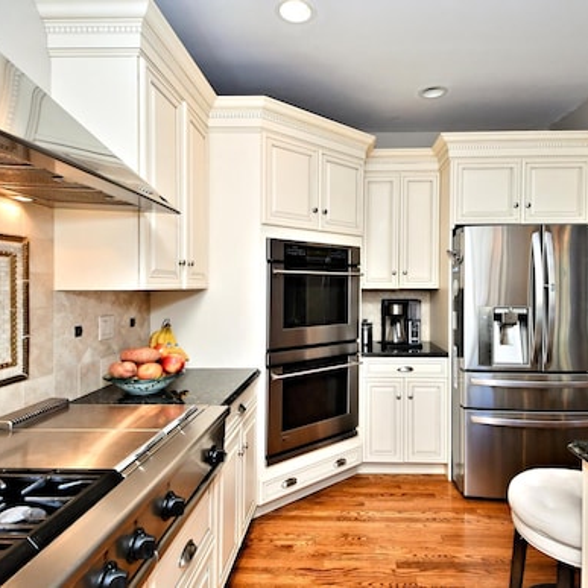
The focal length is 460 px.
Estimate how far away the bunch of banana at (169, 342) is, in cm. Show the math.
Endpoints: (165, 319), (187, 362)
Real span ~ 23.8 cm
Span in pixels = sqrt((187 - 165)**2 + (362 - 319)**2) = 48 px
Distance from the camera = focal length * real span / span in pixels = 460 * 23.8 / 48 = 228.1 cm
